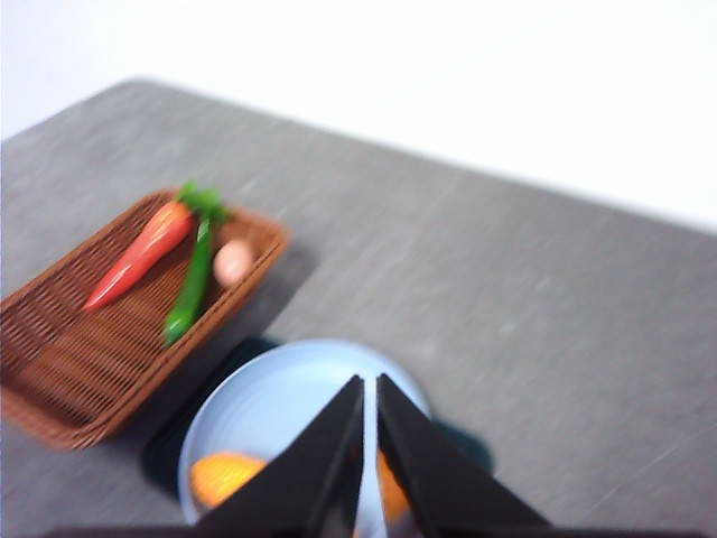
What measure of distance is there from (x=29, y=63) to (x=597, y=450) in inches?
50.27

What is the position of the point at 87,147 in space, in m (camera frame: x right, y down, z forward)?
(-0.446, -0.192, 0.810)

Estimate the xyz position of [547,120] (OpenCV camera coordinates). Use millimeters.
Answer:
(239, -196, 675)

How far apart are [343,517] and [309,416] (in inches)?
15.12

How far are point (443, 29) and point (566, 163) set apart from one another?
0.804 ft

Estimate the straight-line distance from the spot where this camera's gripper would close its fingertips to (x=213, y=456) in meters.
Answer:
0.326

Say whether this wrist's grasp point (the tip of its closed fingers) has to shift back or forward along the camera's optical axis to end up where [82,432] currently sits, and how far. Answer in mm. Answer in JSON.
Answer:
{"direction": "forward", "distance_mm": 257}

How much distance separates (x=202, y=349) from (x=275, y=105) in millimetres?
526

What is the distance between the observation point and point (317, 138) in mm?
833

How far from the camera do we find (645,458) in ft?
1.422

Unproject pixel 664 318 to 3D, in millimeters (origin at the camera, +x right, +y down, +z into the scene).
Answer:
(323, 56, 551)

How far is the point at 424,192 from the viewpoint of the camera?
724mm

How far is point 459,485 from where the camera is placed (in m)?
0.073

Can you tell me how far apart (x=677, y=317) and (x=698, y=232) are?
0.173 meters

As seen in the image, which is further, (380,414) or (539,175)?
(539,175)

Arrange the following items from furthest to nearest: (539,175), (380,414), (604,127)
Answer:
(539,175) > (604,127) > (380,414)

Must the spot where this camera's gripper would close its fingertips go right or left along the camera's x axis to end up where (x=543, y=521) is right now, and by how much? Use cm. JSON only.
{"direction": "right", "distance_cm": 2.2}

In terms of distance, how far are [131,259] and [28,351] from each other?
0.425ft

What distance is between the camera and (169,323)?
0.482 m

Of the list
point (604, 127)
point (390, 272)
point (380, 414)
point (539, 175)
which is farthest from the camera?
point (539, 175)

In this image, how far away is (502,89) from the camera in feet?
2.226

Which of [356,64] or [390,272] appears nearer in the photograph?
[390,272]

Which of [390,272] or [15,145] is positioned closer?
[390,272]

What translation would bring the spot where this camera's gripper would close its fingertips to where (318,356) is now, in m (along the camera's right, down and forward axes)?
(-0.047, 0.056, 0.358)

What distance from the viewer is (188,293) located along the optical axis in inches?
20.36

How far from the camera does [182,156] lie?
0.791 m

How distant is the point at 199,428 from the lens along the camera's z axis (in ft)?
1.388
